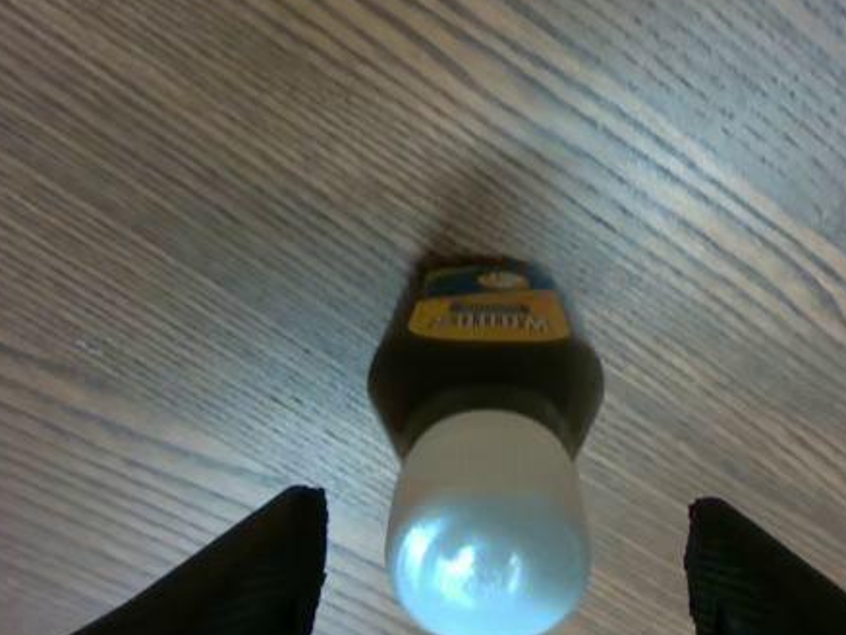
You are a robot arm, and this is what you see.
In 3D, how far are the fingertips from the white cap @ (487, 531)?
(A) 0.012 m
(B) 0.025 m
-> A
